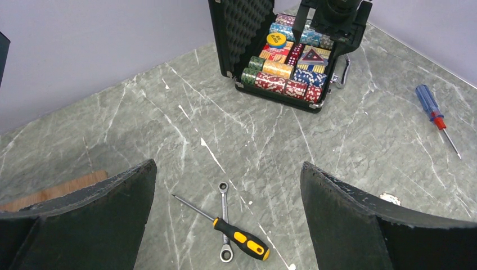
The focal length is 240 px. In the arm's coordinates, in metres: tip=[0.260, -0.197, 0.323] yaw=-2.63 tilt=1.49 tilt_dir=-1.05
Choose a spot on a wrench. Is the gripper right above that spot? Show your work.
Wrench: at (225, 251)
Where the gripper would land: (240, 252)
Error right in the image ≈ -0.025 m
Error up in the image ≈ 0.001 m
Image right, in the arm's axes = (cos(yaw), sin(yaw)) = (cos(-2.63), sin(-2.63)) = (-0.872, -0.490)
Image up, in the arm's axes = (-sin(yaw), cos(yaw)) = (0.490, -0.872)
Move = error right × image right + error up × image up = -0.025 × (-0.872, -0.490) + 0.001 × (0.490, -0.872) = (0.022, 0.011) m
New position = tip + move = (0.260, -0.197) + (0.022, 0.011) = (0.282, -0.186) m
Distance to move = √(0.022² + 0.011²) = 0.025 m
Lined up (within 0.02 m)? 0.025 ≥ 0.02, so no
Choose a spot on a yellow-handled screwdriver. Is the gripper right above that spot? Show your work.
Yellow-handled screwdriver: at (247, 241)
Where the gripper would land: (240, 252)
Error right in the image ≈ 0.012 m
Error up in the image ≈ 0.012 m
Image right, in the arm's axes = (cos(yaw), sin(yaw)) = (cos(-2.63), sin(-2.63)) = (-0.872, -0.490)
Image up, in the arm's axes = (-sin(yaw), cos(yaw)) = (0.490, -0.872)
Move = error right × image right + error up × image up = 0.012 × (-0.872, -0.490) + 0.012 × (0.490, -0.872) = (-0.005, -0.016) m
New position = tip + move = (0.260, -0.197) + (-0.005, -0.016) = (0.255, -0.213) m
Distance to move = √((-0.005)² + (-0.016)²) = 0.017 m
Lined up (within 0.02 m)? 0.017 < 0.02, so yes
